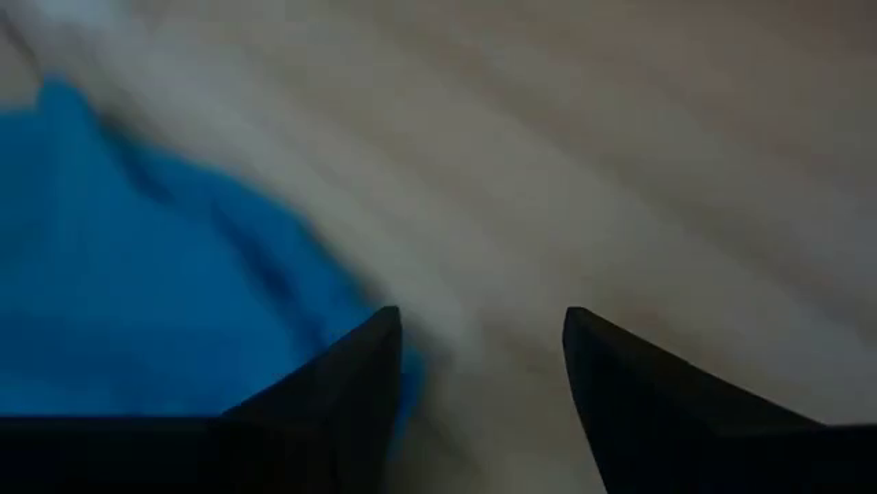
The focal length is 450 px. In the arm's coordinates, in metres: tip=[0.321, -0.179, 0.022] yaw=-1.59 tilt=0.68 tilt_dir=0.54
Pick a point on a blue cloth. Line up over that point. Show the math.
Blue cloth: at (178, 294)
Where the gripper would land: (513, 328)
Offset right in the picture ≈ -0.140 m
Offset up in the picture ≈ 0.014 m
Picture right, in the arm's axes = (cos(yaw), sin(yaw)) = (cos(-1.59), sin(-1.59)) = (-0.019, -1.000)
Picture up, in the arm's axes = (-sin(yaw), cos(yaw)) = (1.000, -0.019)
Move = offset right × picture right + offset up × picture up = -0.140 × (-0.019, -1.000) + 0.014 × (1.000, -0.019) = (0.017, 0.140) m
Goal = tip + move = (0.321, -0.179) + (0.017, 0.140) = (0.338, -0.039) m
Length of the move = √(0.017² + 0.140²) = 0.141 m
Lined up to begin with (within 0.02 m)? 0.141 ≥ 0.02, so no
